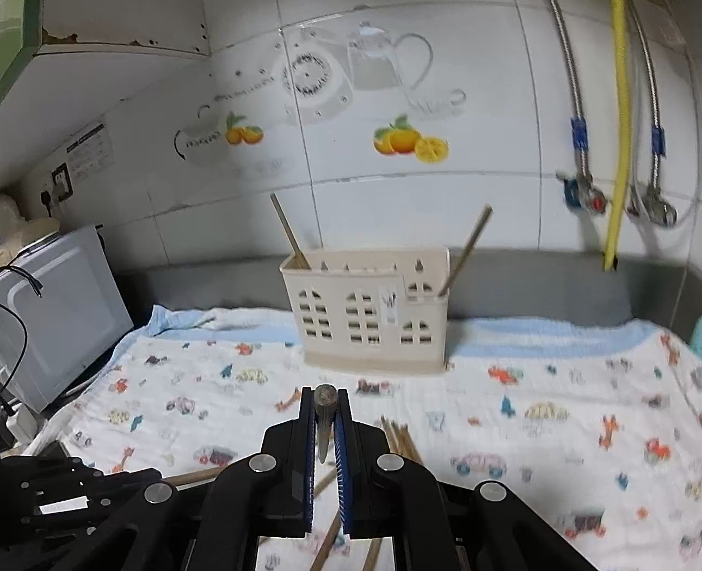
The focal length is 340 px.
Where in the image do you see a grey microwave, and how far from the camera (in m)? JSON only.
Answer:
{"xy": [48, 313], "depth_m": 0.402}

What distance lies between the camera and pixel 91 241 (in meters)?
0.50

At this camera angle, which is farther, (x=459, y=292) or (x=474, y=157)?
(x=459, y=292)

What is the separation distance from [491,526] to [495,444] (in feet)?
0.95

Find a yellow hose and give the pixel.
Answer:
(624, 107)

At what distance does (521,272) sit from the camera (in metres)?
0.44

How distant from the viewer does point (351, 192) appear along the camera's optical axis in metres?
0.47

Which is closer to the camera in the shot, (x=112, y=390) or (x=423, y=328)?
(x=423, y=328)

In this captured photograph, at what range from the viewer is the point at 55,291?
1.369 feet

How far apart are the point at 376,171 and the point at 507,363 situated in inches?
12.37

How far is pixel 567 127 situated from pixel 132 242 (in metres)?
0.82

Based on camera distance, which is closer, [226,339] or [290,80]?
[290,80]

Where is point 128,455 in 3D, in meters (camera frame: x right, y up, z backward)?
(-0.275, -0.208, -0.309)

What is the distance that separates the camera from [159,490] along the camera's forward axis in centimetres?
5.7

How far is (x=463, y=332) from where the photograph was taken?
46.9cm

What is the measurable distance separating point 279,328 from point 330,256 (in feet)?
0.56

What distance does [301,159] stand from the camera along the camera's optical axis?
1.528ft

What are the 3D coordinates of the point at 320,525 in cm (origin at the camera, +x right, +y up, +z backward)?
(-2.2, -20.8, -23.8)

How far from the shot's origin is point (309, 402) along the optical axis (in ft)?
0.36
